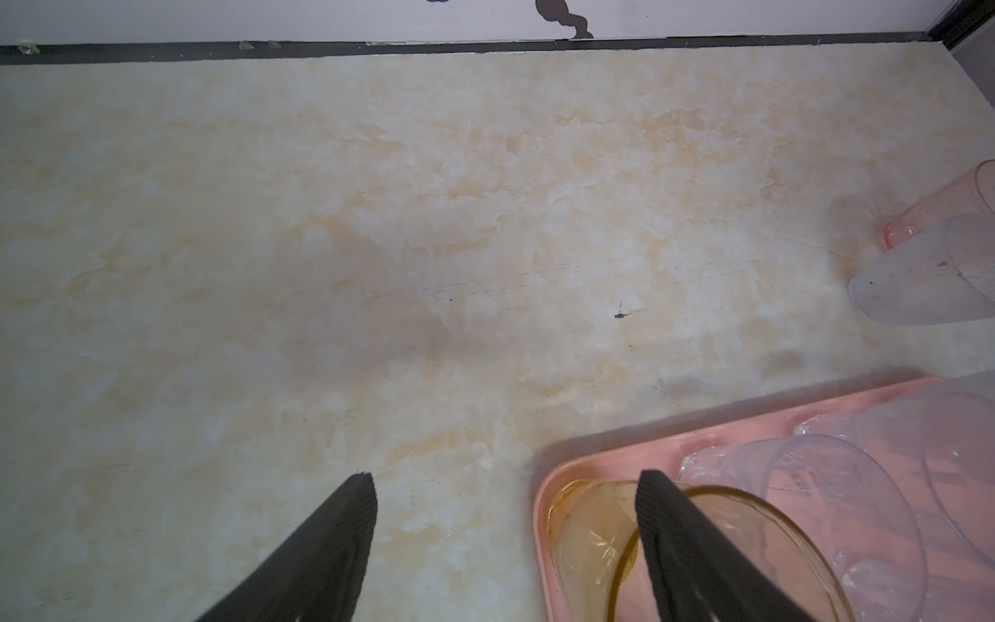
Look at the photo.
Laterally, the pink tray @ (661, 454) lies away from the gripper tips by 118mm to the right.
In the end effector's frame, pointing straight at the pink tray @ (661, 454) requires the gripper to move down.
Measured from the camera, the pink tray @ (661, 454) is 255mm away.
